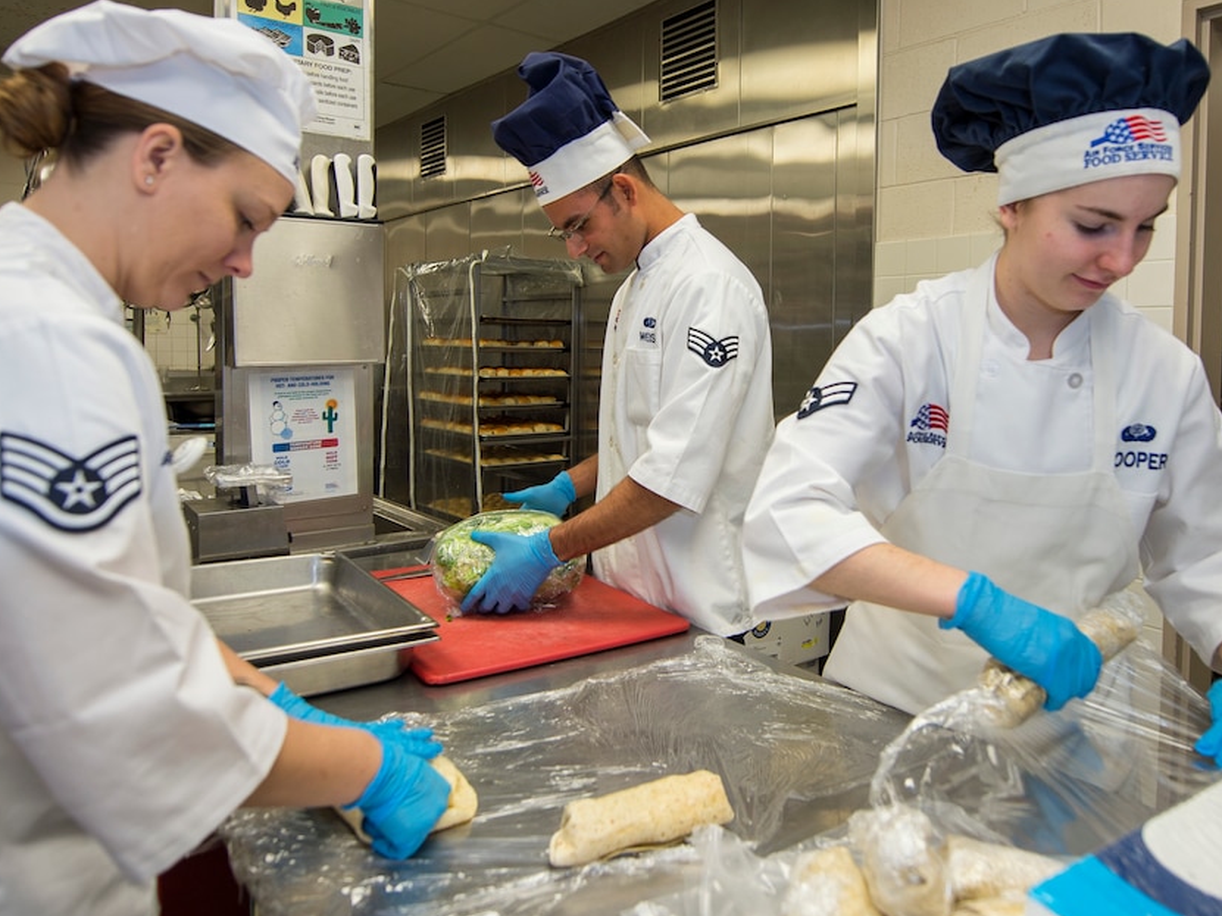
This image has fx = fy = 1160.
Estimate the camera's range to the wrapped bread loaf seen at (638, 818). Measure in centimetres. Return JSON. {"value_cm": 103.3}
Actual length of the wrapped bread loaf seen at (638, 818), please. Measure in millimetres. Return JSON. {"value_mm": 161}
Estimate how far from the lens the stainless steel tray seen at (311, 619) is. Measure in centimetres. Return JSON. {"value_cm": 167.1}
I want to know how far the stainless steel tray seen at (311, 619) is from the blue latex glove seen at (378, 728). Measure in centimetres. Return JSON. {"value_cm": 51.9}
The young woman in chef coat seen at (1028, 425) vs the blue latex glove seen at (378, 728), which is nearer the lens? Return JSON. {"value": "blue latex glove"}
